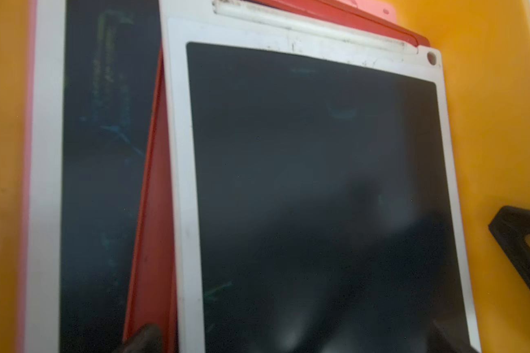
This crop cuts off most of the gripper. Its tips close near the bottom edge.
Q: Work out how far the gripper fingertips are from the white-framed writing tablet at (310,199). (in m) Round it.
A: 0.05 m
